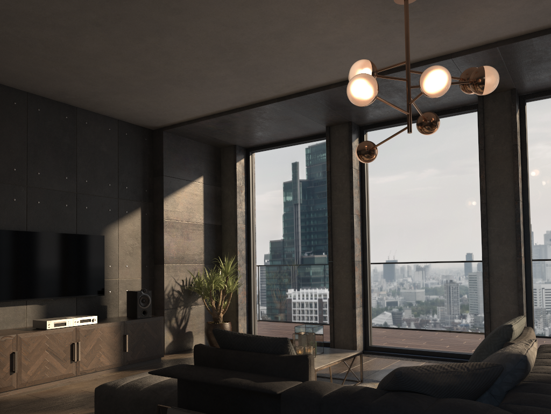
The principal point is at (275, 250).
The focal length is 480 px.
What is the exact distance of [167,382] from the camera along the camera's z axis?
10.4 ft

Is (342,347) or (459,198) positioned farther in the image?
(342,347)

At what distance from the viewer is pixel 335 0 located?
3.45 m

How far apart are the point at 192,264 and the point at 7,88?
311cm

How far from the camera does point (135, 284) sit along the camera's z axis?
6.21 metres

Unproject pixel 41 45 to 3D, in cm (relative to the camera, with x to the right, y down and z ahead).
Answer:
(-200, -175, 406)

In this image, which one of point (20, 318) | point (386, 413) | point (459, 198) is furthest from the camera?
point (459, 198)

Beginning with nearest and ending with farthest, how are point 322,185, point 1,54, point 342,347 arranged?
point 1,54 → point 342,347 → point 322,185

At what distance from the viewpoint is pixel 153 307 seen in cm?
644

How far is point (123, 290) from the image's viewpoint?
19.8 ft

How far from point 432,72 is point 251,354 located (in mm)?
1981

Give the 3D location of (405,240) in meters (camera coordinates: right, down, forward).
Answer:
(1.65, -0.13, 6.02)

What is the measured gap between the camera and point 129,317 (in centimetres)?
575

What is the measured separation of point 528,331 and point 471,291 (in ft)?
8.16

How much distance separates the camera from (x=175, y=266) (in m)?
6.54

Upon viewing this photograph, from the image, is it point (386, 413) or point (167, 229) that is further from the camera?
point (167, 229)

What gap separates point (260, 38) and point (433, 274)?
11.3 ft

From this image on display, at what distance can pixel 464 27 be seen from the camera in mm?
3866

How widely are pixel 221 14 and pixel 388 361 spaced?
4.10m

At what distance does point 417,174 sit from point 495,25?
7.51 feet

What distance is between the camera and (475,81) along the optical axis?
126 inches

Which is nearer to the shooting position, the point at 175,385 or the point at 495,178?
the point at 175,385

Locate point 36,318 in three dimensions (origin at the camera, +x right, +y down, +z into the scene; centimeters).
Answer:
(-256, 73, 510)
